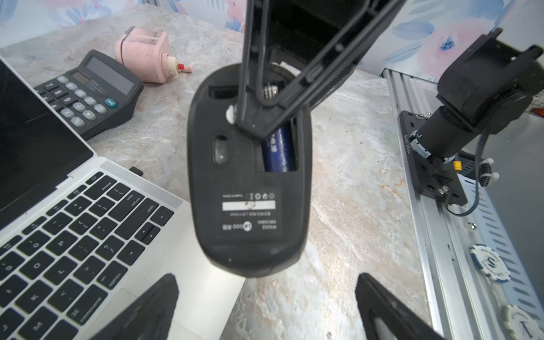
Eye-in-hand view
From the camera's view, to which side is the gripper displaced from the laptop seen at (97, 231), left or right? Right
Which vertical edge of the frame is the closest one to the laptop seen at (97, 231), left or right? Left
If the gripper moved left, as seen from its wrist camera, would that carry it toward the black calculator seen at (93, 95)? Yes
